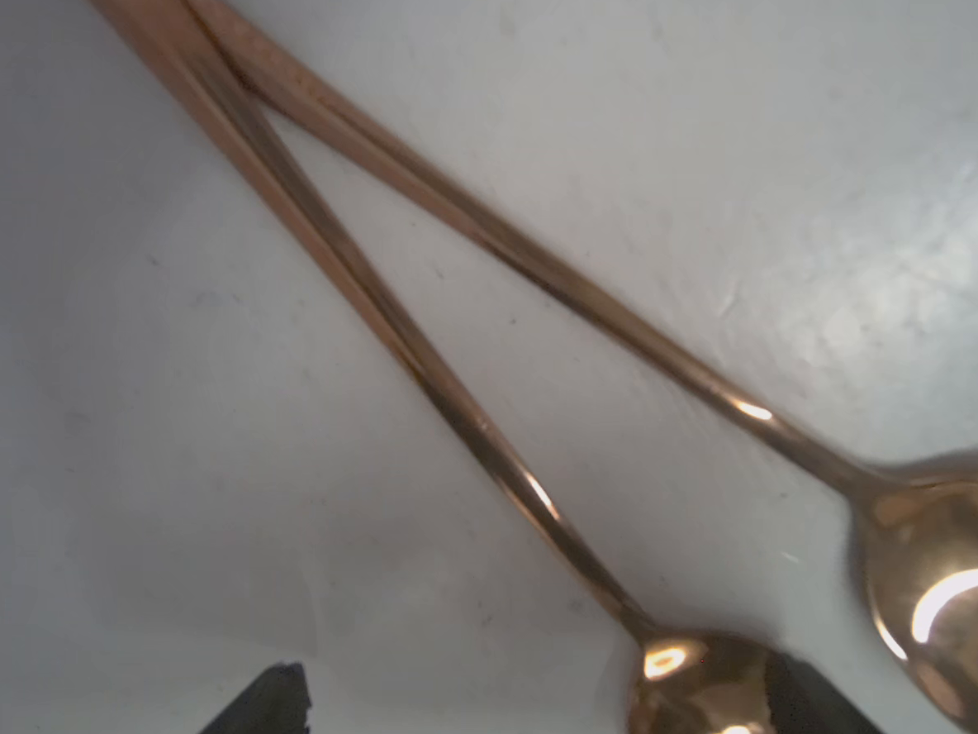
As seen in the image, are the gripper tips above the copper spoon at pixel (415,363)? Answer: No.
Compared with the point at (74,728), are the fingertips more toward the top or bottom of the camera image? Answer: Top.
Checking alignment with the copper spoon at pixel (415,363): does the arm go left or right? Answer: Left.
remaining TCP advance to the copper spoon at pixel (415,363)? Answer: Approx. 12 mm.
